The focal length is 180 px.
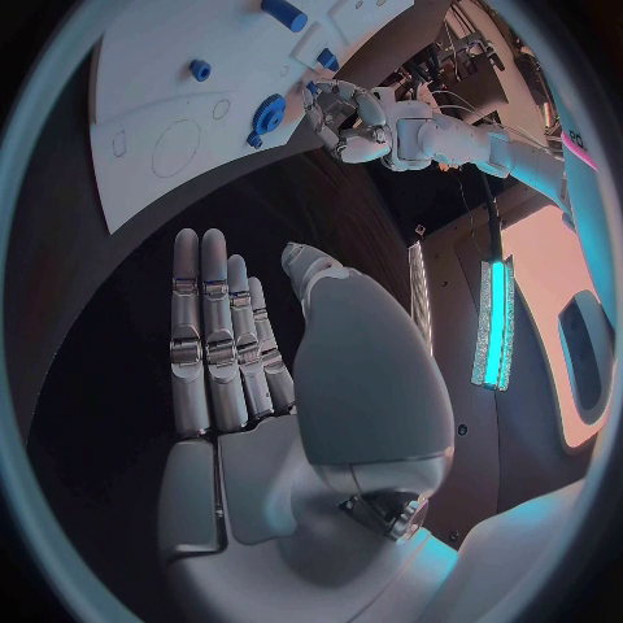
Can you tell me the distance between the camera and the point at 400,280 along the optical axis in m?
2.09

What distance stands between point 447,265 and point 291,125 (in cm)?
269.1

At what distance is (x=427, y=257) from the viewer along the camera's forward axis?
2391 millimetres

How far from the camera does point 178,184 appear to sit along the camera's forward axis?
6.87 inches

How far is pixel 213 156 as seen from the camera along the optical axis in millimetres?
195

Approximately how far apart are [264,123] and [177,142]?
0.14 meters

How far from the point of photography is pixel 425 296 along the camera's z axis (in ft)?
6.99

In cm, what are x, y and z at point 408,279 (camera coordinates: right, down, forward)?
(158.3, -38.7, 244.0)

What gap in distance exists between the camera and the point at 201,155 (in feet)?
0.56

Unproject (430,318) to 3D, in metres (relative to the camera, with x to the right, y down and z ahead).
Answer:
(1.591, 0.082, 1.919)

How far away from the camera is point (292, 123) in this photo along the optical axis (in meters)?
0.30

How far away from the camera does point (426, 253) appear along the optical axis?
2.46 metres

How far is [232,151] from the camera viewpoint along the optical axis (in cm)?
22.2

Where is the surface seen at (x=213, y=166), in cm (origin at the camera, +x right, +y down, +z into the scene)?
(-14.3, -17.7, 21.2)
